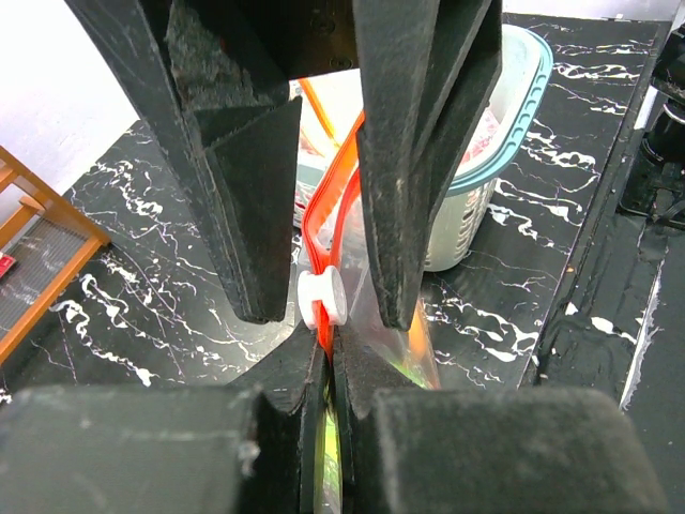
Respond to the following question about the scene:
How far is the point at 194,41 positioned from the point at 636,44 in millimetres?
678

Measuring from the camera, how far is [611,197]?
44.5 centimetres

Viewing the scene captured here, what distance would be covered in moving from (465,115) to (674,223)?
42.7 centimetres

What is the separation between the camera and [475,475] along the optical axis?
2.9 centimetres

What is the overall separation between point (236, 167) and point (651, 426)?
1.291ft

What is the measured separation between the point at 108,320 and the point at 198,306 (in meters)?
0.120

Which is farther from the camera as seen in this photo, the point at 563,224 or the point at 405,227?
the point at 563,224

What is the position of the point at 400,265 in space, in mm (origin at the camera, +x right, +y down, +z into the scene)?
(13, 1, 85)

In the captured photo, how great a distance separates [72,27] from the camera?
0.620 m

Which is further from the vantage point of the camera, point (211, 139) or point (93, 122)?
point (93, 122)

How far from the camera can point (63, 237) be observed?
1.981 ft

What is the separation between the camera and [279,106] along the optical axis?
121mm

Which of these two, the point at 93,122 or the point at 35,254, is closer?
the point at 35,254

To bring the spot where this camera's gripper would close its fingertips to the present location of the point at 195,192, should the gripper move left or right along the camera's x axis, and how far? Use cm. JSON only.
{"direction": "left", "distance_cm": 2.9}

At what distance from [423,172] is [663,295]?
0.411 metres

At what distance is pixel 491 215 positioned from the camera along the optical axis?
1.525ft

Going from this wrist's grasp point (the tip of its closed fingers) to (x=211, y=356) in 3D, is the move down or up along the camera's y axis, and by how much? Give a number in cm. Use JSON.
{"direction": "down", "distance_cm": 8.5}

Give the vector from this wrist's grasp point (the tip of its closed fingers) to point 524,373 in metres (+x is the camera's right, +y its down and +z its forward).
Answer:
(0.173, 0.083, 0.225)

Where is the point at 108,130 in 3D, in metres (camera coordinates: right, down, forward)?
(-0.384, -0.220, 0.706)

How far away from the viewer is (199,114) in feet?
0.286

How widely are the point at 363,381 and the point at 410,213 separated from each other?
0.112 ft

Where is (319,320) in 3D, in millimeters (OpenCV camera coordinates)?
(-4, 16, 114)

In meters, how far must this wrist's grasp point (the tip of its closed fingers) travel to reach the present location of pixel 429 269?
0.299

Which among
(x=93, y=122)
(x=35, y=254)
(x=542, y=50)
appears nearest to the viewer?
(x=542, y=50)

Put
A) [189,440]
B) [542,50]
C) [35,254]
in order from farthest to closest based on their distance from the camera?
[35,254]
[542,50]
[189,440]

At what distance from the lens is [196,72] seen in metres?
0.087

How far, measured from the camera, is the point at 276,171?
117 millimetres
